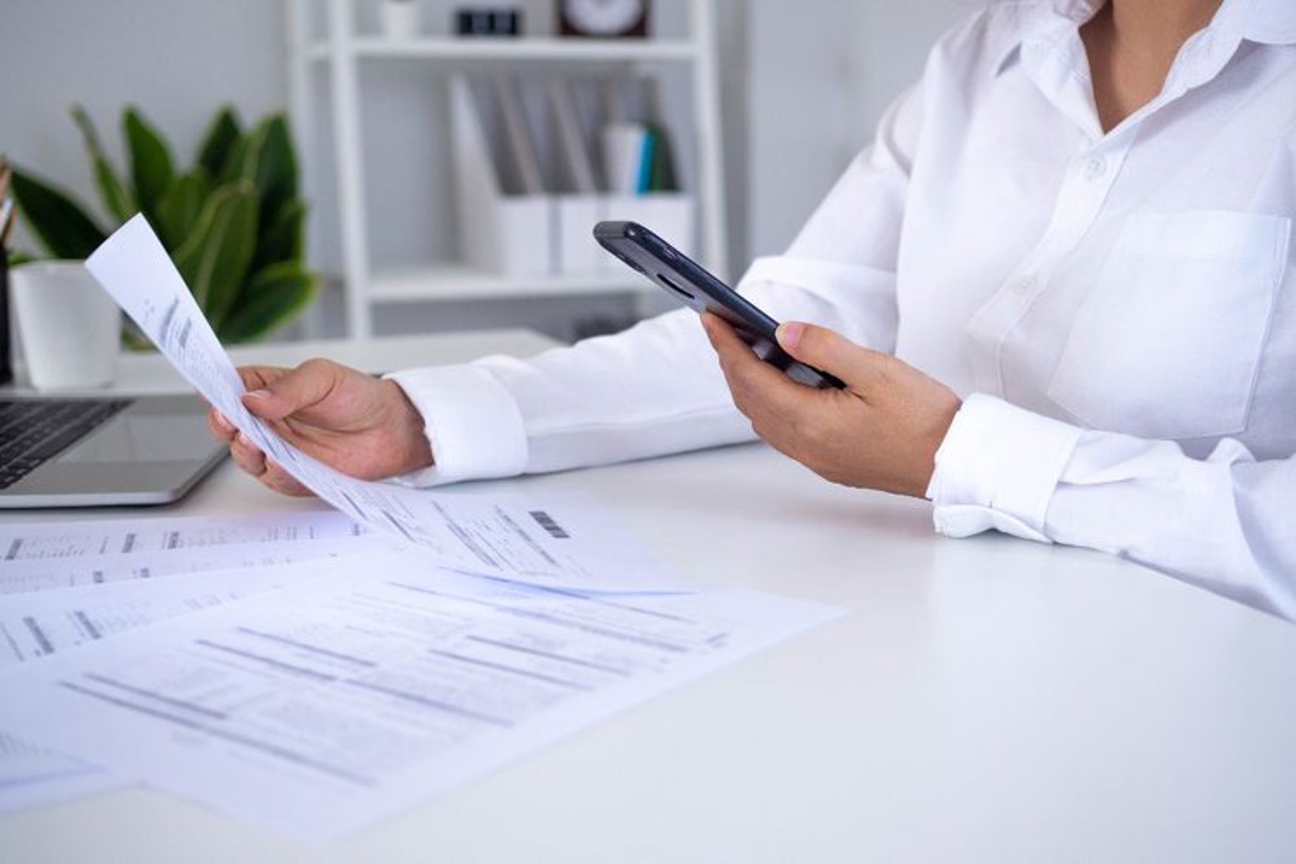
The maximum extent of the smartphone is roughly 5 inches.
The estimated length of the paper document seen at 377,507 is 12 inches.
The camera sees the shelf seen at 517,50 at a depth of 99 inches.
